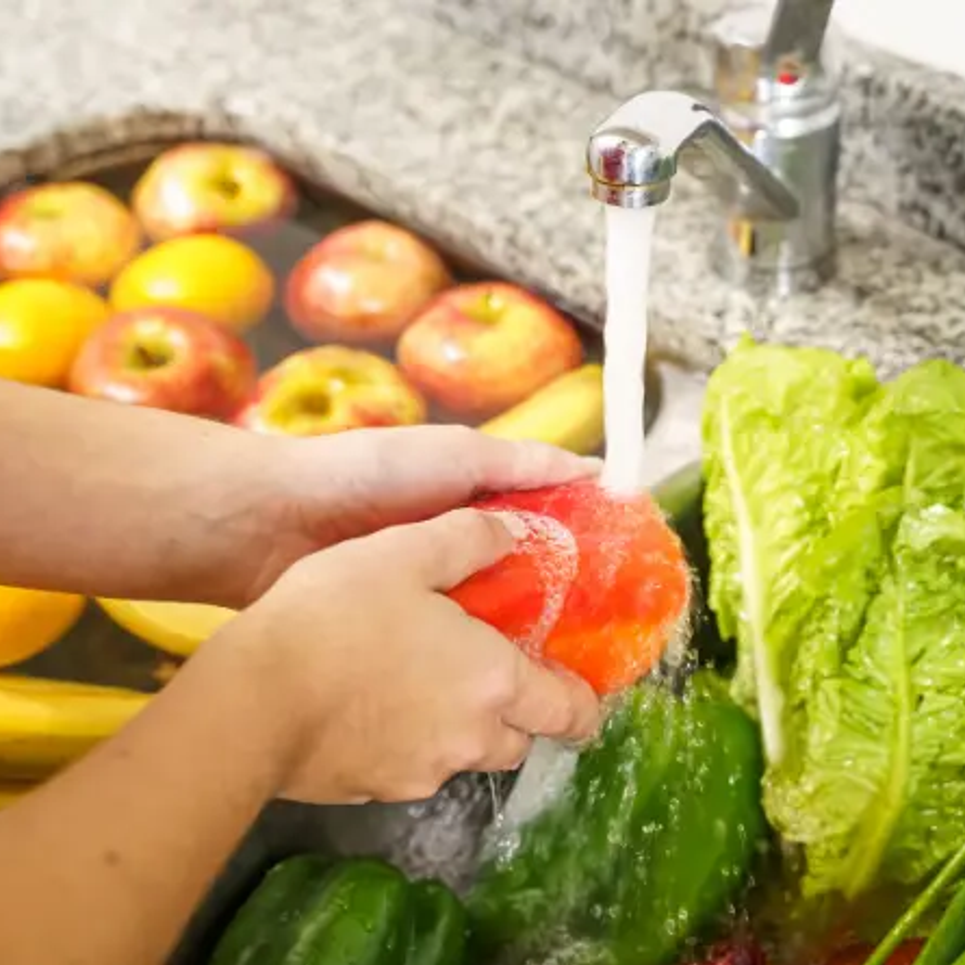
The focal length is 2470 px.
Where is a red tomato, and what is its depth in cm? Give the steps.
Pixel: (586, 582)
Endpoints: (475, 506), (677, 621)
Apparent size = √((677 − 475)² + (621 − 506)²) = 232 px
Actual size ≈ 8.3 cm
Depth = focal length × actual size ÷ apparent size = 2470 × 8.3 ÷ 232 = 88.4 cm
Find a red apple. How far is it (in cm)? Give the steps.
Pixel: (330, 395)
Endpoints: (241, 410), (419, 393)
Apparent size = √((419 − 241)² + (410 − 393)²) = 179 px
Actual size ≈ 7.9 cm
Depth = focal length × actual size ÷ apparent size = 2470 × 7.9 ÷ 179 = 109.0 cm
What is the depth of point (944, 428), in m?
0.915
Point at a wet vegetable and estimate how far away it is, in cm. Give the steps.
Pixel: (903, 593)
Endpoints: (898, 376), (903, 888)
Apparent size = √((903 − 898)² + (888 − 376)²) = 512 px
Actual size ≈ 19.0 cm
Depth = focal length × actual size ÷ apparent size = 2470 × 19.0 ÷ 512 = 91.7 cm
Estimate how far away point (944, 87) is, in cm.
106.9
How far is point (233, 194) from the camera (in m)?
1.215
